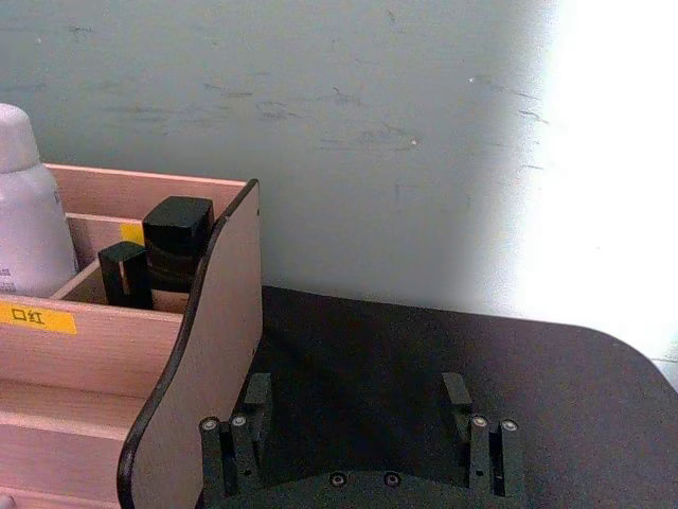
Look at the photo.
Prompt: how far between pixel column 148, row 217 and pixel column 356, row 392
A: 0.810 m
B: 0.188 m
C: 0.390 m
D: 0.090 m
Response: B

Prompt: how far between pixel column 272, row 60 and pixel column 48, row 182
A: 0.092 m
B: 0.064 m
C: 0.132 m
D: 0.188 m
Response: D

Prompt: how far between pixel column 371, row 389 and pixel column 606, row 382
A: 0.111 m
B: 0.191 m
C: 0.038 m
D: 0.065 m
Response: B

